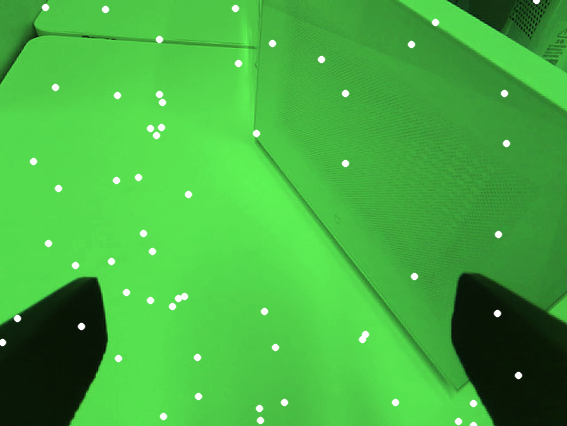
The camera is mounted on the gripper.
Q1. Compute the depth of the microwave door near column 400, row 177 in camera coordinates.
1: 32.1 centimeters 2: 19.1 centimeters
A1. 1: 32.1 centimeters

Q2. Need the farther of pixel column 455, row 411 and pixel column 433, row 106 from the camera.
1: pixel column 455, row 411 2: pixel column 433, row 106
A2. 1: pixel column 455, row 411

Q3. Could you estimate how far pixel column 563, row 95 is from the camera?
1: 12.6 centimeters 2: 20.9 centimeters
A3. 2: 20.9 centimeters

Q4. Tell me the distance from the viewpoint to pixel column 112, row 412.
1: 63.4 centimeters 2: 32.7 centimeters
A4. 2: 32.7 centimeters

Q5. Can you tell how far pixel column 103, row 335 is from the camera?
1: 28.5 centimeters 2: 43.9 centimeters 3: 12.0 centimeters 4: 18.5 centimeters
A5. 3: 12.0 centimeters

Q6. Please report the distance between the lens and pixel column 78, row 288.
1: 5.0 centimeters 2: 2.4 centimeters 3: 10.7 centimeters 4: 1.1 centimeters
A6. 3: 10.7 centimeters

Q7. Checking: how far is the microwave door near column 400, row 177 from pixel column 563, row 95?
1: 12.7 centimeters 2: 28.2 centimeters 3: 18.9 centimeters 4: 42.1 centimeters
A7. 1: 12.7 centimeters

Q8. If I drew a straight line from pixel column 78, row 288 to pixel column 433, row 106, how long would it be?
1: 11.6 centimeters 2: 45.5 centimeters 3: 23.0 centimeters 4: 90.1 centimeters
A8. 3: 23.0 centimeters

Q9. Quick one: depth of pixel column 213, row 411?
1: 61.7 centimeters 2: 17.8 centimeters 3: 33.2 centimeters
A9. 3: 33.2 centimeters

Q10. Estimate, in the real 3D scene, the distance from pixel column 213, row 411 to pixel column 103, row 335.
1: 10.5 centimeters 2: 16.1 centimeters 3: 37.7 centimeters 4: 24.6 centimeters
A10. 4: 24.6 centimeters

